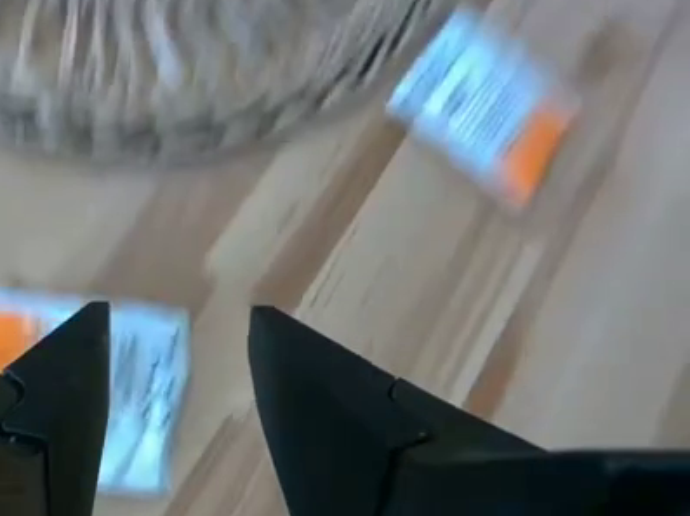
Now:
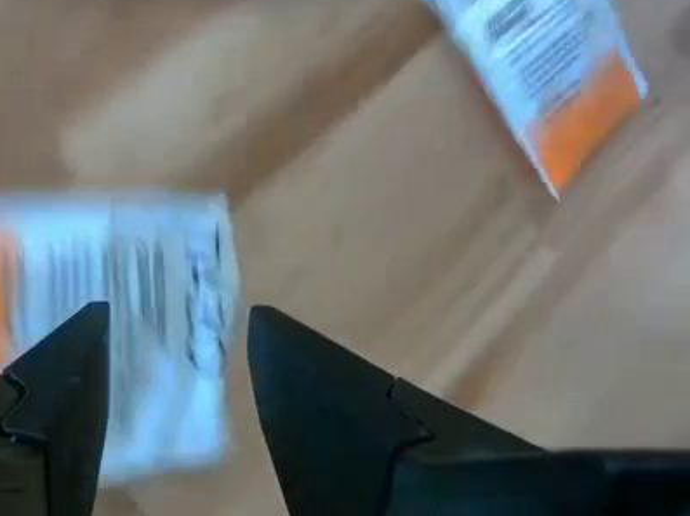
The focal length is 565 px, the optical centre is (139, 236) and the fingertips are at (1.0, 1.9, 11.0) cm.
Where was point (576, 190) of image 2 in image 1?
[540, 198]
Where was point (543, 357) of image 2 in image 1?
[555, 325]
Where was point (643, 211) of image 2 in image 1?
[601, 193]
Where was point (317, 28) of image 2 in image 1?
[333, 151]
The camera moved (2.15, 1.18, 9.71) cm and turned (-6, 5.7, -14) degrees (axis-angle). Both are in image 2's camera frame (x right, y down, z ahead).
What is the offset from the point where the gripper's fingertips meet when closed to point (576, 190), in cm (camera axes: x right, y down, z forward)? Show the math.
In image 1: (540, 198)
Lens distortion: small
Without the rotation = (540, 198) rotated by (6, -5.7, 14) degrees = (467, 229)
Shift in x = 467 − 576 = -109 px
Pixels from centre = 467 − 139 = 328 px
Depth = (focal length × move right − pixels from centre × move ahead) ÷ shift = (565 × 2.15 − 328 × 9.71) ÷ (-109) = (1214.75 − 3184.88) ÷ (-109) = -1970.13 ÷ (-109) = 18.1 cm
Right of the camera ≈ 14.2 cm
Down from the camera ≈ -1.5 cm
From the fingertips = (right, down, depth) − fingertips = (14.2, -1.5, 18.1) − (1.0, 1.9, 11.0) = (13.2, -3.4, 7.1) cm
If I closed now, would that point be between the fingertips? no
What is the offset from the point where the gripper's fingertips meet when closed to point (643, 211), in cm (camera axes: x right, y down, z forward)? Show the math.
In image 1: (601, 193)
Lens distortion: small
Without the rotation = (601, 193) rotated by (6, -5.7, 14) degrees = (519, 238)
Shift in x = 519 − 643 = -124 px
Pixels from centre = 519 − 139 = 380 px
Depth = (focal length × move right − pixels from centre × move ahead) ÷ shift = (565 × 2.15 − 380 × 9.71) ÷ (-124) = (1214.75 − 3689.8) ÷ (-124) = -2475.05 ÷ (-124) = 20.0 cm
Right of the camera ≈ 18.1 cm
Down from the camera ≈ -0.9 cm
From the fingertips = (right, down, depth) − fingertips = (18.1, -0.9, 20.0) − (1.0, 1.9, 11.0) = (17.1, -2.8, 9.0) cm
If I closed now, would that point be between the fingertips? no
